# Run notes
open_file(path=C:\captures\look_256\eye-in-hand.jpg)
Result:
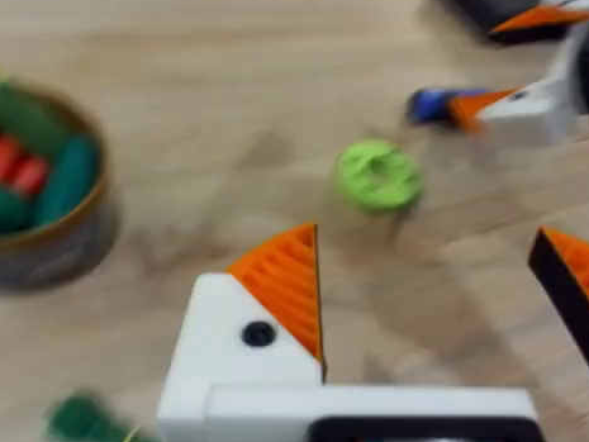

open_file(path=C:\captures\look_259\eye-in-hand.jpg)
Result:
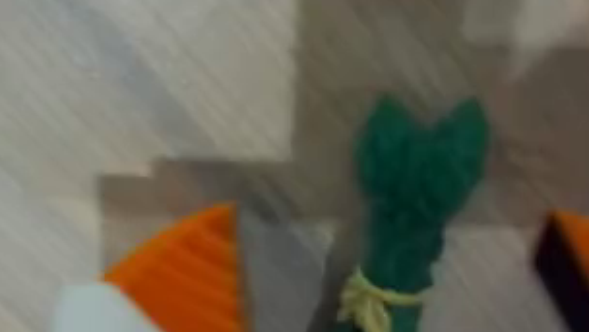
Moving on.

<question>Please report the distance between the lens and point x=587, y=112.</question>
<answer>around 20.9 centimetres</answer>
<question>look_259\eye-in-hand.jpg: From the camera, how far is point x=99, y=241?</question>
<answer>around 20.9 centimetres</answer>
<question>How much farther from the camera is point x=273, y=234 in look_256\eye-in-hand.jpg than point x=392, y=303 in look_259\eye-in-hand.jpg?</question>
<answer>23.4 centimetres</answer>
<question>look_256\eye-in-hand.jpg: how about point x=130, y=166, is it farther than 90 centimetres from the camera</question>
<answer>no</answer>
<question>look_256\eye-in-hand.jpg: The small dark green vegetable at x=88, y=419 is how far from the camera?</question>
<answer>around 33.1 centimetres</answer>
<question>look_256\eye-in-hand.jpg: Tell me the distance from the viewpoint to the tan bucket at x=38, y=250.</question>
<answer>around 31.9 centimetres</answer>
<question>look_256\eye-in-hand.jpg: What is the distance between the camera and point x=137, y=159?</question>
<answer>around 44.2 centimetres</answer>
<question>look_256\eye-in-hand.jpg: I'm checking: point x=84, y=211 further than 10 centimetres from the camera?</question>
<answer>yes</answer>
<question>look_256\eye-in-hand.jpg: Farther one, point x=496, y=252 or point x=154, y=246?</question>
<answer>point x=496, y=252</answer>
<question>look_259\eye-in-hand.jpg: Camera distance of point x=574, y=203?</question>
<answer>around 21.8 centimetres</answer>
